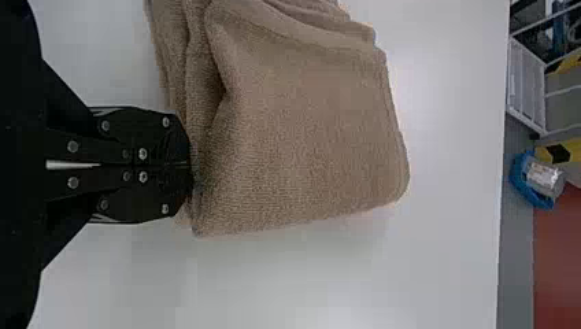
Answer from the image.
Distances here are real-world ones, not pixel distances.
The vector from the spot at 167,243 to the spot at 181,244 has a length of 9mm.
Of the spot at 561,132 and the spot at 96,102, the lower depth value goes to the spot at 96,102.
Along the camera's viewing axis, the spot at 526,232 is 1705mm out.
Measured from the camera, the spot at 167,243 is 209mm away.
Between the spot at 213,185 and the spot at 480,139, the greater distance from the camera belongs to the spot at 480,139.
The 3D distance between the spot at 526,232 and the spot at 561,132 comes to 657mm.
